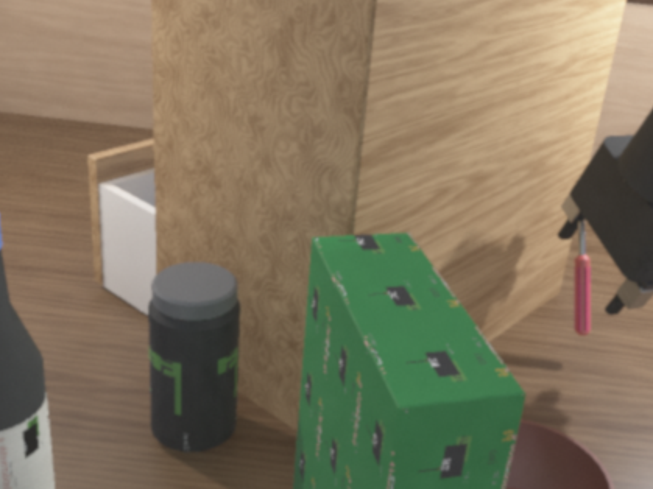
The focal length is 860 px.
**Question:** Please estimate how far the box located at (x=398, y=429) lies from the jar located at (x=194, y=355). Answer in a sentence.
**Answer:** Going straight from the box located at (x=398, y=429) to the jar located at (x=194, y=355) covers 9.9 in.

**Question:** Straight-line distance, the screwdriver located at (x=582, y=285) to the surface at (x=546, y=469)? Answer in a sentence.
**Answer:** The surface at (x=546, y=469) lies at a distance from the screwdriver located at (x=582, y=285) of about 7.7 in.

**Question:** For this image, determine the depth of the surface at (x=72, y=408). Answer in a sentence.
**Answer:** In camera coordinates, the surface at (x=72, y=408) has a depth of 26.6 in.

